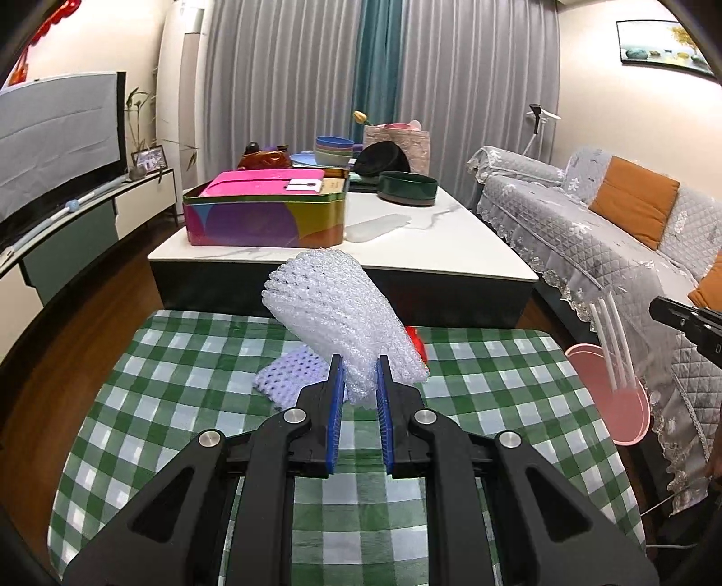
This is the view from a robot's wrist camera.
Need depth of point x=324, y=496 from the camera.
19.9 centimeters

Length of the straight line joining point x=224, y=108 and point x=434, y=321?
226.5 centimeters

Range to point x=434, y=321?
39.4 centimeters

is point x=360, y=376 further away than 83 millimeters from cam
yes

